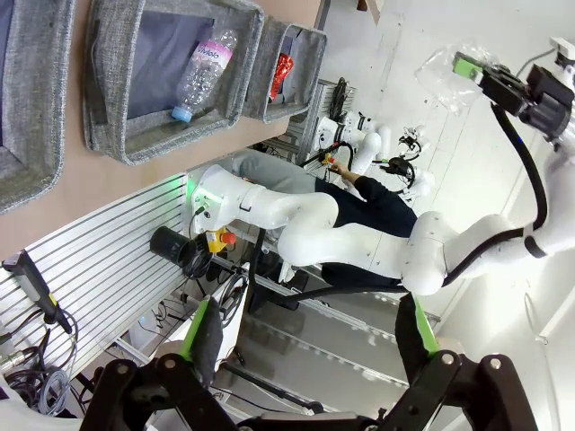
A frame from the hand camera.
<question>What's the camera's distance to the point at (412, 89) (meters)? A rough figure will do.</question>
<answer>3.11 meters.</answer>
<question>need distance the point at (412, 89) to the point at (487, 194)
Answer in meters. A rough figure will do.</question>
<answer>1.41 meters.</answer>
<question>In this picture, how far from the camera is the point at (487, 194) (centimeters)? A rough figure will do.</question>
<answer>314 centimeters.</answer>
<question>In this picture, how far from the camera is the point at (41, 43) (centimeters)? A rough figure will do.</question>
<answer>21 centimeters.</answer>
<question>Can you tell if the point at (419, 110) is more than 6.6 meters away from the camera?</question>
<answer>Nope.</answer>
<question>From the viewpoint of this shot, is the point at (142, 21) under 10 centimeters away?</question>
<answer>Nope.</answer>
